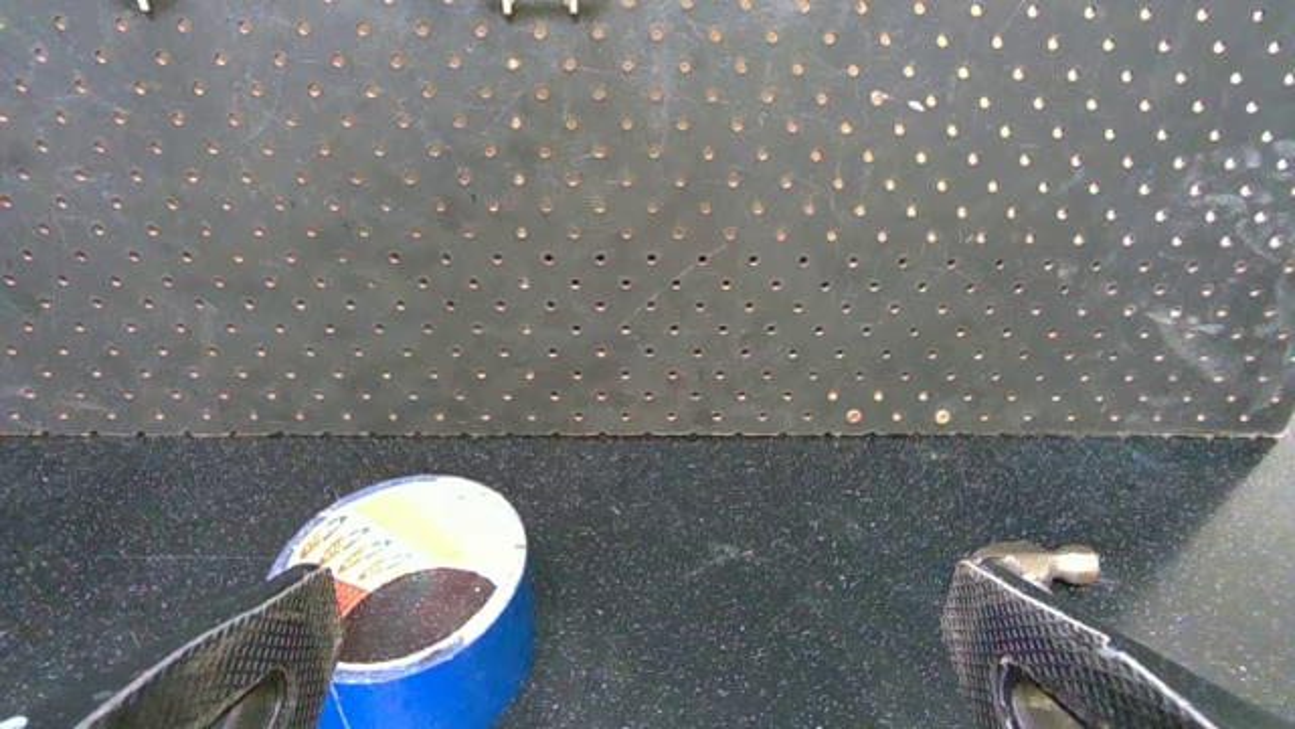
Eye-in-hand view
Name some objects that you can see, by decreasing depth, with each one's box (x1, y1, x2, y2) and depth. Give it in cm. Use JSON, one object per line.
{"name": "metal hammer head", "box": [969, 543, 1101, 589], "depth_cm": 27.5}
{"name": "blue tape roll", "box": [271, 476, 534, 729], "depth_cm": 25.6}

